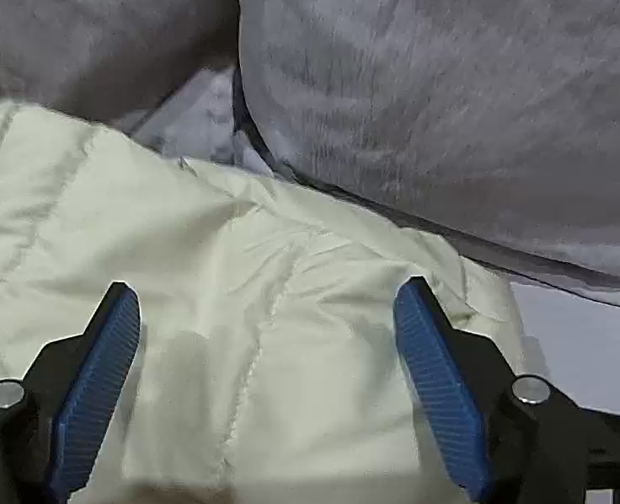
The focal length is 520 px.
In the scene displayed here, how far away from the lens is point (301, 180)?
274mm

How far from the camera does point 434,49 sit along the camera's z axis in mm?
176

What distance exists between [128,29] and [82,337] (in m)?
0.196

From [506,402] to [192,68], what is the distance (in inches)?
9.77

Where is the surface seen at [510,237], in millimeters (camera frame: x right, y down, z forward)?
(98, -4, 244)

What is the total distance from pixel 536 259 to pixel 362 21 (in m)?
0.155

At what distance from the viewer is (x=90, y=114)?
26.1cm

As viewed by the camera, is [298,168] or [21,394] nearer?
[21,394]

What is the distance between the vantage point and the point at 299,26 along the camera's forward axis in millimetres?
197

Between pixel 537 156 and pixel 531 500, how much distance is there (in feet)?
0.543

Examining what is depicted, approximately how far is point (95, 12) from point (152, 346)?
0.178 meters

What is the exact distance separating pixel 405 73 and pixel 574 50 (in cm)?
6.6

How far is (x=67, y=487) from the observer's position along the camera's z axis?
2.74 inches

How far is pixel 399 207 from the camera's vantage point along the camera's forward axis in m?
0.255

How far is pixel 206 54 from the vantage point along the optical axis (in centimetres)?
26.7

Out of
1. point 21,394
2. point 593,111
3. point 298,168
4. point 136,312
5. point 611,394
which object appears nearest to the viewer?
point 21,394

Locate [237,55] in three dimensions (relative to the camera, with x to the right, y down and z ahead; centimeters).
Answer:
(-3.8, -10.5, 26.3)

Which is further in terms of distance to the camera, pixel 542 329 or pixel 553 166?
pixel 542 329

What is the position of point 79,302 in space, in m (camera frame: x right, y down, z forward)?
(-0.064, 0.016, 0.136)

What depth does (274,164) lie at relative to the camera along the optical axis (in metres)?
0.275

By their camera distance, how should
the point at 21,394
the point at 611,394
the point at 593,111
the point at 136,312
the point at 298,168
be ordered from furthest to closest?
the point at 298,168 → the point at 611,394 → the point at 593,111 → the point at 136,312 → the point at 21,394

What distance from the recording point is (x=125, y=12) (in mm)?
226

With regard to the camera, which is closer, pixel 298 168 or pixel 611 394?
pixel 611 394
